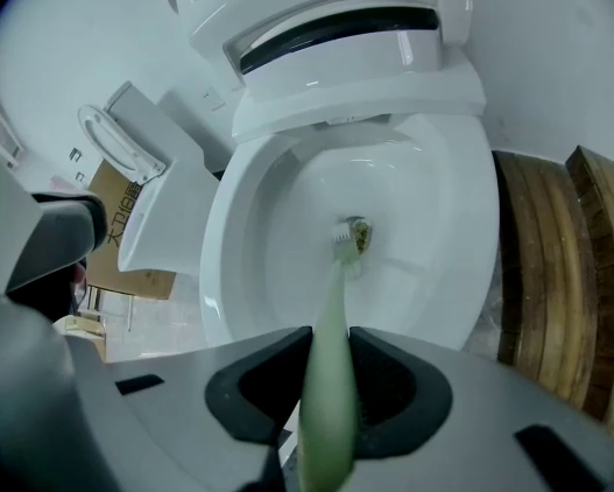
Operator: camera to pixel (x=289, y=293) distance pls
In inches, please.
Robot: 13.1 inches
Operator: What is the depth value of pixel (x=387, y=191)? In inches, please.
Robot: 12.5 inches
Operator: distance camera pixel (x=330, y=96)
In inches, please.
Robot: 8.0 inches
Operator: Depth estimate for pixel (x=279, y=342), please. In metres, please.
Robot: 0.085 metres
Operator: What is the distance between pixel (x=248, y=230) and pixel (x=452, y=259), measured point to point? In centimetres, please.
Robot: 27.8 centimetres
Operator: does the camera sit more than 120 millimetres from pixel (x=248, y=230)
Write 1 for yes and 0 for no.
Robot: 1
